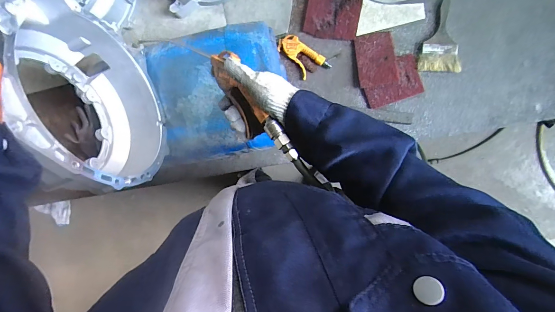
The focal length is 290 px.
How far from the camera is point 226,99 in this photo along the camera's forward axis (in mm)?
452

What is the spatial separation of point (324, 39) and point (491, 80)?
0.49m

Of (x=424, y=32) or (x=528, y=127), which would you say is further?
(x=528, y=127)

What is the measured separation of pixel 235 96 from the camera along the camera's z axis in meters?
0.45

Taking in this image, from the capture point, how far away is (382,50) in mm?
822

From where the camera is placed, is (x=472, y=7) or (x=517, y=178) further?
(x=517, y=178)

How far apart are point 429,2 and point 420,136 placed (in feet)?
1.25

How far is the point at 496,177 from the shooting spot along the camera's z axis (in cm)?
130.3

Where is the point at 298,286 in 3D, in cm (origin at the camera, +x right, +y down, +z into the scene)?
(1.2, 7.4, 16.5)

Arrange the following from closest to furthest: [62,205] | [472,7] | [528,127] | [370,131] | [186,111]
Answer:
[370,131], [186,111], [472,7], [528,127], [62,205]

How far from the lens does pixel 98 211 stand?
1471mm

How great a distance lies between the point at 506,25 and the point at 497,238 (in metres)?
0.87

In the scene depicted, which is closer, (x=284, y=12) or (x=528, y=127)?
(x=284, y=12)

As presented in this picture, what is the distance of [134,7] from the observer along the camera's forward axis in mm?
883

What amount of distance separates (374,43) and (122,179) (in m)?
0.73

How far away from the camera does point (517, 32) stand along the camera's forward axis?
82.4cm

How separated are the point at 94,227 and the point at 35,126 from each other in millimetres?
1310

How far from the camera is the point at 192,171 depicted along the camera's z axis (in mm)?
904

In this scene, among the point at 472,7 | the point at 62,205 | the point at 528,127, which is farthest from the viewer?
the point at 62,205

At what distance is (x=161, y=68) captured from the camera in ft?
2.17

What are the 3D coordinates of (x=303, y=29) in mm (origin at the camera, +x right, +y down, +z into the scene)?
(76, -372, 852)

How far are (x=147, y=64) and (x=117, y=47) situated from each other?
0.08m

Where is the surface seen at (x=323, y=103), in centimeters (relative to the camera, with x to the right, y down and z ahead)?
(5.8, -6.6, 36.4)
